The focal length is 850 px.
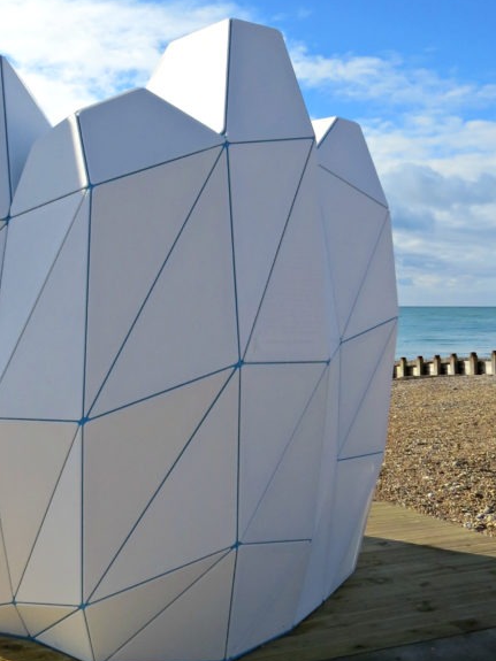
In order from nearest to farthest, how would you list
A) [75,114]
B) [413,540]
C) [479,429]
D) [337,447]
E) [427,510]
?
[75,114]
[337,447]
[413,540]
[427,510]
[479,429]

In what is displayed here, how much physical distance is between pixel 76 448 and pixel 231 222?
1880 mm

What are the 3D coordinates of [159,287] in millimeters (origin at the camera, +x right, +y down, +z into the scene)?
(-603, -291, 5745)

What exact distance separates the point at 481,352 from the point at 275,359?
196 feet

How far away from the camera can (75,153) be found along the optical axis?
19.1ft

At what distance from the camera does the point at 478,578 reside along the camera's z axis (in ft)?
27.1

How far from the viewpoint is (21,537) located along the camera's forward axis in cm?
617

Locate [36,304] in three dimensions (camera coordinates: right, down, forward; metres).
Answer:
(-1.50, -0.19, 5.94)

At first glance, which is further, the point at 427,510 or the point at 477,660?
the point at 427,510

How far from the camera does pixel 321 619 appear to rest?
281 inches

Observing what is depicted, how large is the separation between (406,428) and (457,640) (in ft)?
39.1

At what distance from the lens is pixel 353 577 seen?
321 inches

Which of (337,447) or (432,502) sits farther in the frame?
(432,502)

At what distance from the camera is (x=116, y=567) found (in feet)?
19.2

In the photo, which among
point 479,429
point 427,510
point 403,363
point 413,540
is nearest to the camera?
point 413,540

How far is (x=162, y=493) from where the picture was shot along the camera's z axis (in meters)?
5.84

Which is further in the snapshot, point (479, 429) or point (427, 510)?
point (479, 429)

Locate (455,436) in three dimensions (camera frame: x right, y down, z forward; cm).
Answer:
(407, 207, 1740)

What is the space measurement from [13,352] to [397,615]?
383 centimetres

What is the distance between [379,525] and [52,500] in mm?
5082

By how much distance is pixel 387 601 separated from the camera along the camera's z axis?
7.55 m

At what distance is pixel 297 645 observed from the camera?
662cm

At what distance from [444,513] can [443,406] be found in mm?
11084
